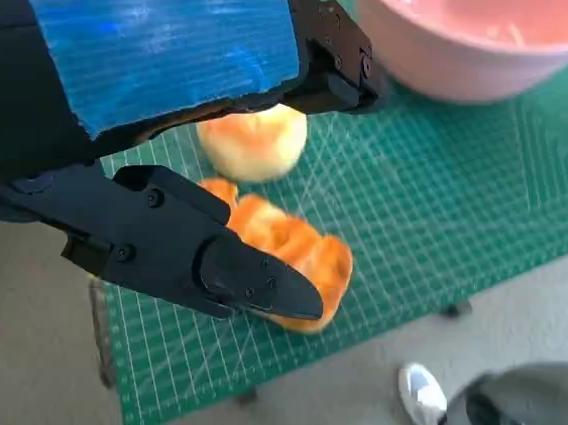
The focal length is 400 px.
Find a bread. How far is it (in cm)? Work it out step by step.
Position in the image: (256, 146)
Endpoints: (207, 156), (306, 136)
Size in pixels = sqrt((306 - 207)^2 + (156 - 136)^2) = 101 px
True size: about 7.3 cm
Depth = focal length * true size / size in pixels = 400 * 7.3 / 101 = 28.9 cm
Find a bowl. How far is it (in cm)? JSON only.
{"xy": [469, 25], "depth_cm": 39.1}
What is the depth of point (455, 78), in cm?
27.2
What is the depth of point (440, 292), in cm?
26.0
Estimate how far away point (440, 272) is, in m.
0.267
